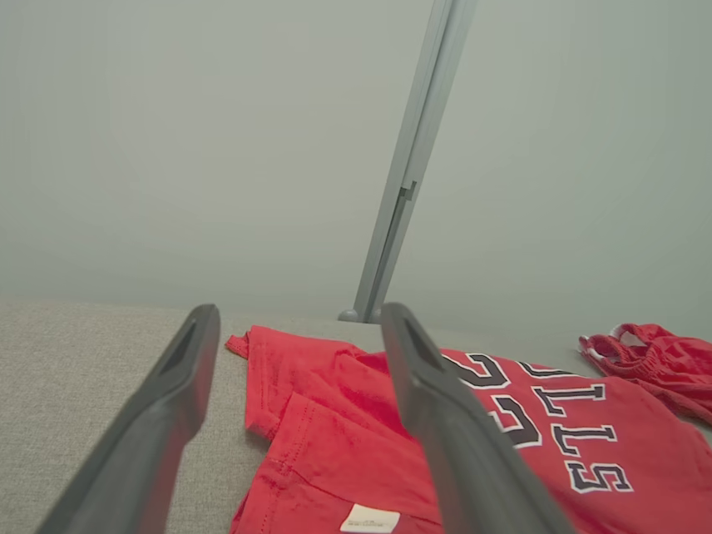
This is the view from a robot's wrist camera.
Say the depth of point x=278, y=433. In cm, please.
25.1 cm
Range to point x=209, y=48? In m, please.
0.566 m
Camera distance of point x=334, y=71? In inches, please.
24.8 in
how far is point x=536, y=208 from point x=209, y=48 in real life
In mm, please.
656 mm
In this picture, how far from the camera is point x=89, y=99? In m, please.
0.545 m
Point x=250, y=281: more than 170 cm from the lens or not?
nope
